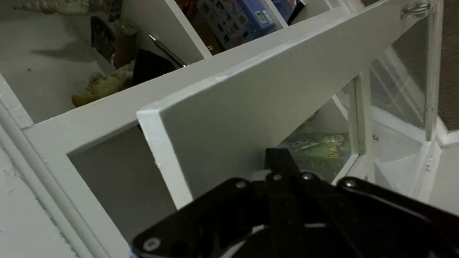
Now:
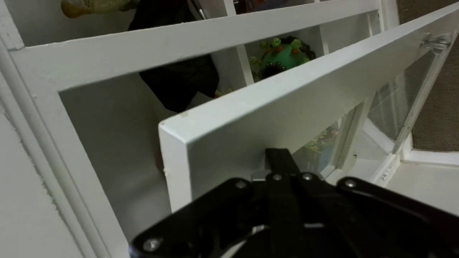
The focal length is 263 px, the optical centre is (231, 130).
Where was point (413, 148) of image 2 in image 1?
[448, 130]
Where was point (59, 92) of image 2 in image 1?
[67, 154]
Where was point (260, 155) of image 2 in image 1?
moved
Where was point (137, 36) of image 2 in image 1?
[126, 93]
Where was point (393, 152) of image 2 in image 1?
[428, 139]
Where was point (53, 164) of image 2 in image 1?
[70, 217]
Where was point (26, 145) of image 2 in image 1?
[42, 202]
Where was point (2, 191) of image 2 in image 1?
[25, 246]
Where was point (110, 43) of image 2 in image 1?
[104, 104]
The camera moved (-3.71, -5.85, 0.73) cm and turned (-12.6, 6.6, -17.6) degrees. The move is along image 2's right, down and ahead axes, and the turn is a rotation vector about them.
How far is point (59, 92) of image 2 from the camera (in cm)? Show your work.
Same point in image 1: (67, 154)
Lens distortion: small
Without the rotation = (67, 154) rotated by (12.6, -6.6, 17.6) degrees = (26, 34)
Disparity in y = 34 − 92 = -58 px
Pixels from centre = 34 − 130 = -96 px
Depth = (focal length × move down − pixels from centre × move ahead) ÷ disparity = (263 × (-5.85) − (-96) × 0.73) ÷ (-58) = (-1538.55 − (-70.08)) ÷ (-58) = -1468.47 ÷ (-58) = 25.3 cm
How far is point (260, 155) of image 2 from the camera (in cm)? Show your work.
Same point in image 1: it moved, so can't triangulate
Estimated depth ≈ 17.0 cm
